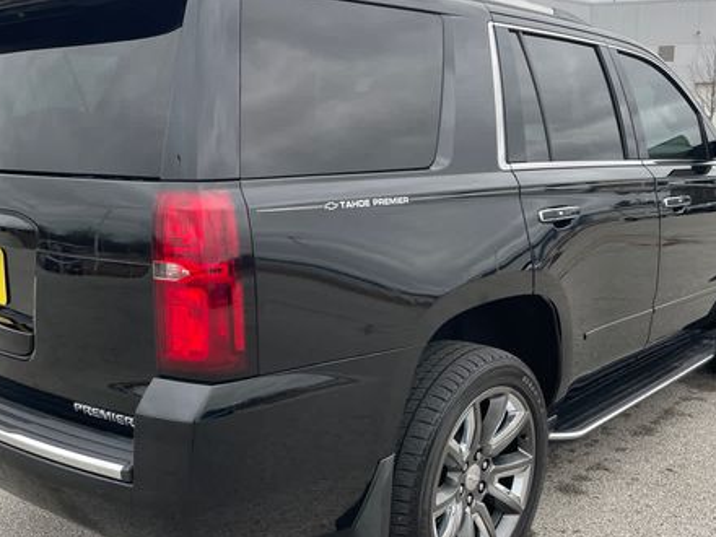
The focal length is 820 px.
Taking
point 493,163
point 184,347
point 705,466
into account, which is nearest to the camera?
point 184,347

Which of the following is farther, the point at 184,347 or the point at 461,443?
the point at 461,443

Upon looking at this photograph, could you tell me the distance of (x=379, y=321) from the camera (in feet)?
7.02

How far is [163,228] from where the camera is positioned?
6.08ft

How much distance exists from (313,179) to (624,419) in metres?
2.84

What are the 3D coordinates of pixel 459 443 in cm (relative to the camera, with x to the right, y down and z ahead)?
(31, 54, 249)

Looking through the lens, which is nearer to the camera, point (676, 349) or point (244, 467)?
point (244, 467)

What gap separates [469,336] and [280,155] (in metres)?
1.14

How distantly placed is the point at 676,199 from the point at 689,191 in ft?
0.56

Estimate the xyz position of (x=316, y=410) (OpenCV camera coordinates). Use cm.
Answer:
(-10, 36, 203)

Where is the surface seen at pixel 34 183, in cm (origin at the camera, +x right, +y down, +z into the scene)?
(-84, -22, 211)

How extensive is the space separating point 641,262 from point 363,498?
5.73 feet

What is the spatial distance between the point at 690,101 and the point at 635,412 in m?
1.62

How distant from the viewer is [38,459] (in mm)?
2047

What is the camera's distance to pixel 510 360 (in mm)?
2589

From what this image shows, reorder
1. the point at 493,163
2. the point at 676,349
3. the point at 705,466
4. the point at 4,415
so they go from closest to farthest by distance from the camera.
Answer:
1. the point at 4,415
2. the point at 493,163
3. the point at 705,466
4. the point at 676,349

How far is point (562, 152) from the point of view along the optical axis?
3.02 meters

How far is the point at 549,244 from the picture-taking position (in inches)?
109

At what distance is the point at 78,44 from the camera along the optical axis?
2207mm

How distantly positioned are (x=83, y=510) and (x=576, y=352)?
1.86 metres

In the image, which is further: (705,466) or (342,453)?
(705,466)

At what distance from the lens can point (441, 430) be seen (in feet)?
7.64

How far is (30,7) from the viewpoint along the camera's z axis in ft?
7.31
